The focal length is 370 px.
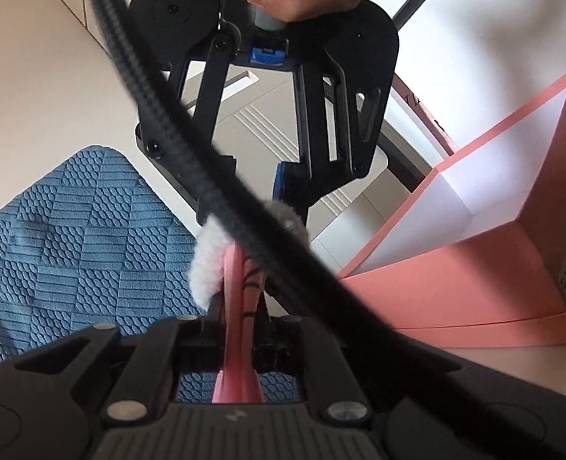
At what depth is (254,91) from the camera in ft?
2.103

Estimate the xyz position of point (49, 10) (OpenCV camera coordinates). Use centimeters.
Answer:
(-153.9, -150.7, 184.7)

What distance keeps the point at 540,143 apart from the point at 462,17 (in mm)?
230

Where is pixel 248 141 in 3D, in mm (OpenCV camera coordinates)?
(-55, -143, 592)

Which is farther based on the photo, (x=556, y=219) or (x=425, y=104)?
(x=425, y=104)

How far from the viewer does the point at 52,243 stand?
1.493 ft

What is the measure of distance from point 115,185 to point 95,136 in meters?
1.344

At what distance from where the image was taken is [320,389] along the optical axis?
0.225 feet

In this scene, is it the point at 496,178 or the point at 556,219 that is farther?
the point at 496,178

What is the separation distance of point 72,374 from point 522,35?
0.625 m

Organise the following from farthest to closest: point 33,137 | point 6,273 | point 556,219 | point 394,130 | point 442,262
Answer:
point 33,137 → point 394,130 → point 6,273 → point 442,262 → point 556,219

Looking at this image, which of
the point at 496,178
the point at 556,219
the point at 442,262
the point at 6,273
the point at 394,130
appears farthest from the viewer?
the point at 394,130

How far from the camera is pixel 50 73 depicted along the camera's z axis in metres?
1.678

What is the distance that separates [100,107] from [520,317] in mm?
1961

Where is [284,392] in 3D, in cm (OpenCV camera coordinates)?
(0.7, 21.8, 47.2)

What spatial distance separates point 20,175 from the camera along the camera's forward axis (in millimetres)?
1420

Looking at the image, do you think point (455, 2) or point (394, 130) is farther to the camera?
point (394, 130)

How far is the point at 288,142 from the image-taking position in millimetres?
614

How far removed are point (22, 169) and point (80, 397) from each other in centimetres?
183.6

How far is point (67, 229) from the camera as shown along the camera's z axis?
47.1 cm

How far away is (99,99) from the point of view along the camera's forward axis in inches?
67.39

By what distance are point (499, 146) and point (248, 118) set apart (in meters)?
0.423

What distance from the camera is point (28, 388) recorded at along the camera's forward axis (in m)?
0.056
